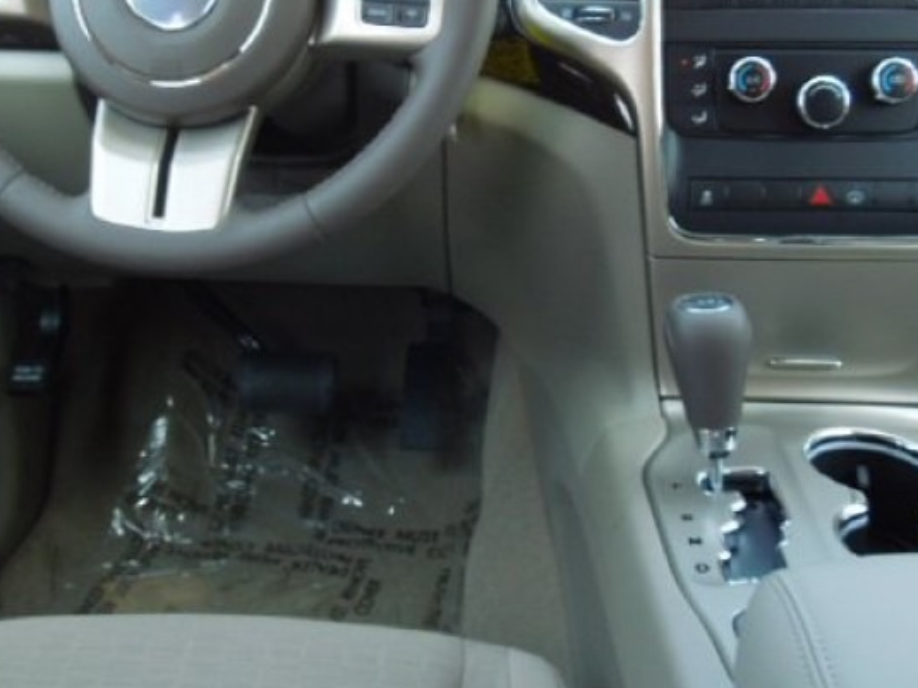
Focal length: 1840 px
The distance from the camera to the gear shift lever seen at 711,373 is 118.9 centimetres.
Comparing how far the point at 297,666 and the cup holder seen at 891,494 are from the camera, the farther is the cup holder seen at 891,494.
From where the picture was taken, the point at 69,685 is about 103.1 centimetres away.
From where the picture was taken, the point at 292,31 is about 108.7 centimetres away.
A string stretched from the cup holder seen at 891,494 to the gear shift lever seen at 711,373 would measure 18.7 centimetres.
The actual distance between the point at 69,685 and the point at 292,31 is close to 39.7 centimetres.
